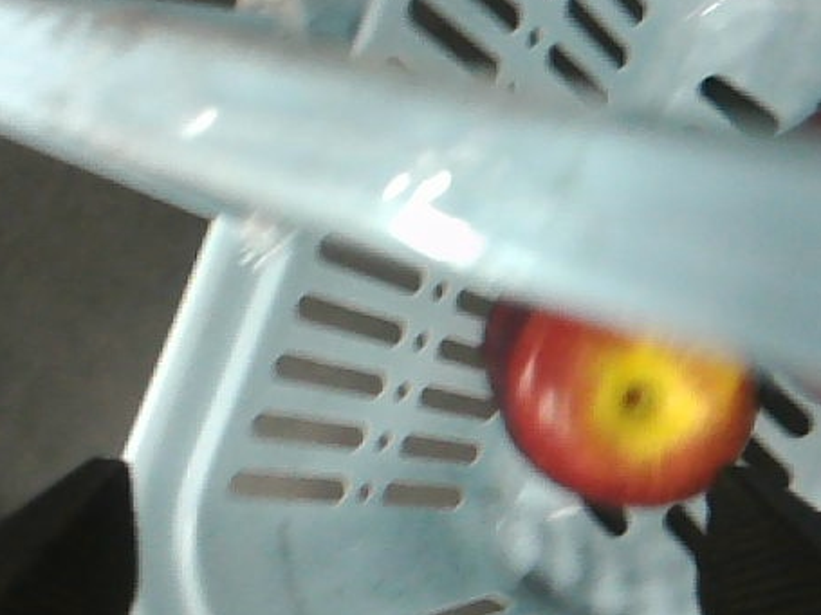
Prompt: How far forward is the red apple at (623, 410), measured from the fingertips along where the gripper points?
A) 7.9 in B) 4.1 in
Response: B

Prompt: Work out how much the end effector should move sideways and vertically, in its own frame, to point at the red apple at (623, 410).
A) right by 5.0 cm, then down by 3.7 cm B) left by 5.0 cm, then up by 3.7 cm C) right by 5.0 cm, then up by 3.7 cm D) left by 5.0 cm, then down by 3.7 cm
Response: A

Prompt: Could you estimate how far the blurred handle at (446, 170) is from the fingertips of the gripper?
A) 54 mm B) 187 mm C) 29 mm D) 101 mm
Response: A

